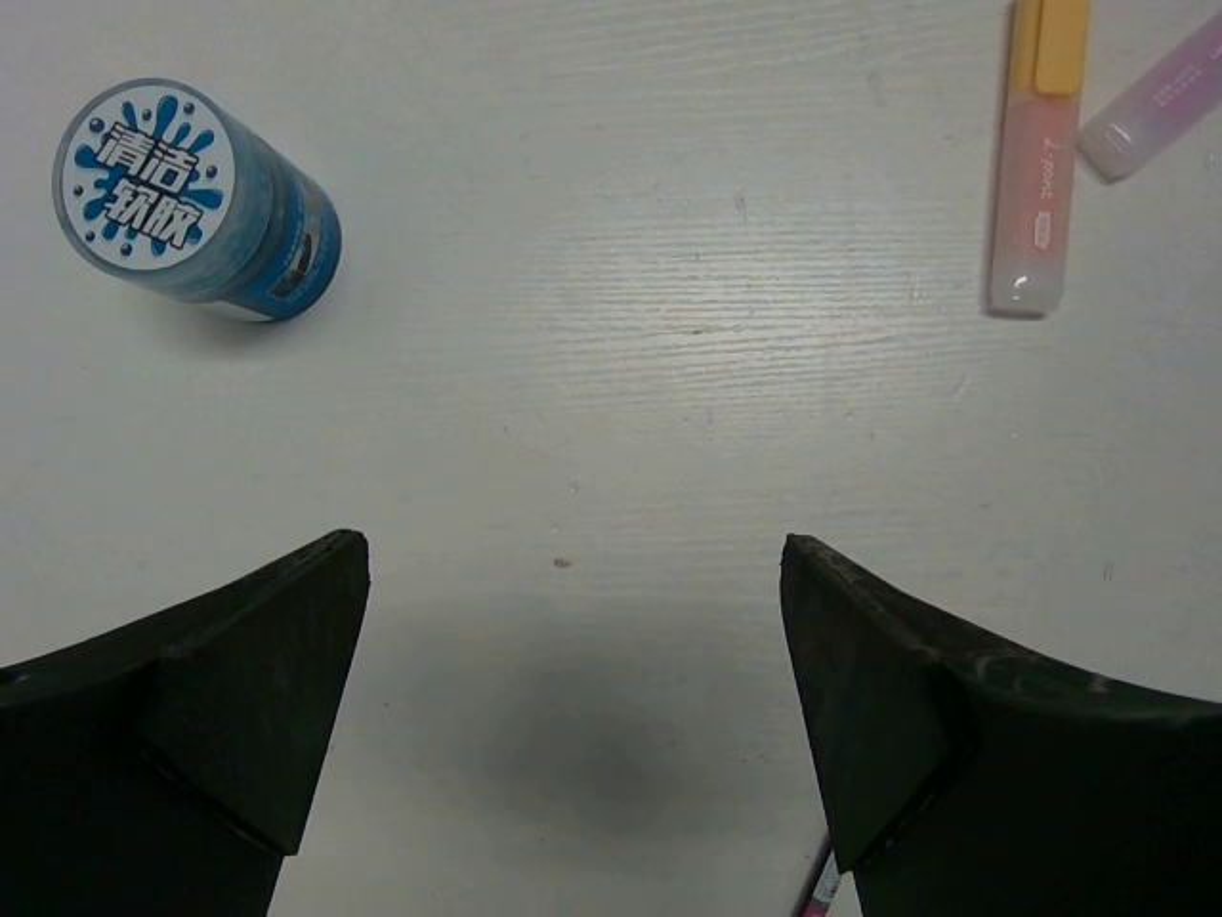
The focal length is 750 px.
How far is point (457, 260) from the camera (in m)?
0.291
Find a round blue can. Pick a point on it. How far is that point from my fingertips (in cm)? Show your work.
Where the fingertips would meet: at (569, 550), depth ≈ 14.9 cm
Round blue can: at (176, 201), depth ≈ 23.0 cm
Forward = object depth − fingertip depth = 23.0 − 14.9 = 8.1 cm
Right of the fingertips ≈ -12.5 cm
Down from the fingertips ≈ -9.8 cm
Straight-line distance = √(forward² + right² + down²) = √(8.1² + (-12.5)² + (-9.8)²) = 17.8 cm
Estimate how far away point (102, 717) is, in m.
0.072
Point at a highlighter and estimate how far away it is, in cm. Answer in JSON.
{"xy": [1041, 230], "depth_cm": 25.9}
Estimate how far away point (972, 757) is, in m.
0.071
